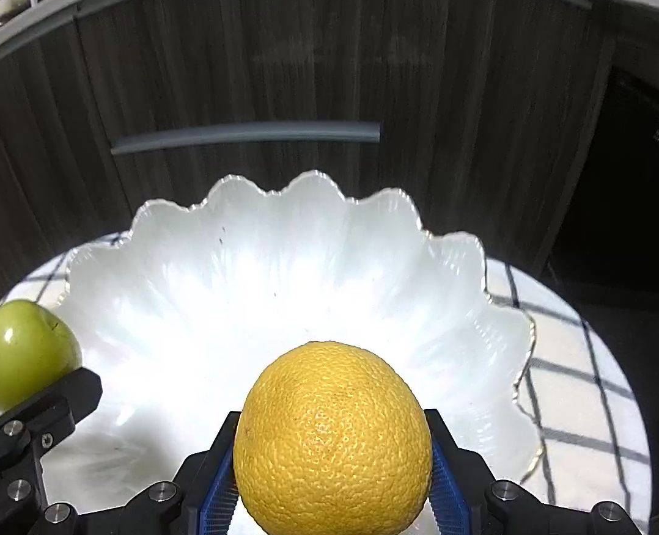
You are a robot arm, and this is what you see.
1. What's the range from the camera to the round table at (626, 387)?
20.7cm
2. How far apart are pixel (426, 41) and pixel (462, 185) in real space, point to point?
30.4cm
